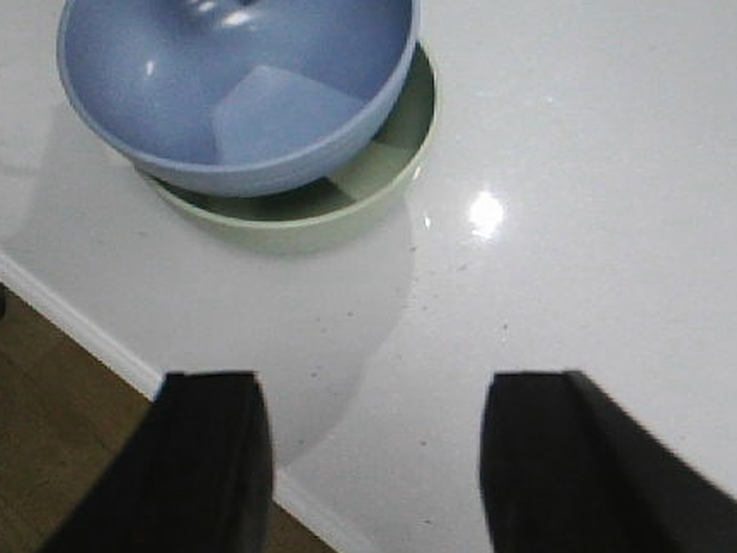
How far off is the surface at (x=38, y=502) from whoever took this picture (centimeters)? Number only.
109.8

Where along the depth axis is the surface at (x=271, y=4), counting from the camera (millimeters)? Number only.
371

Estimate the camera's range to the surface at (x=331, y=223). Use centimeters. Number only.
32.4

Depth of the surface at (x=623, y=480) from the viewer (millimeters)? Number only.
87

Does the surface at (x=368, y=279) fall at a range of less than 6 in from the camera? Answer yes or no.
no

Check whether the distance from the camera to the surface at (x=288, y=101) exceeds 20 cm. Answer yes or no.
yes

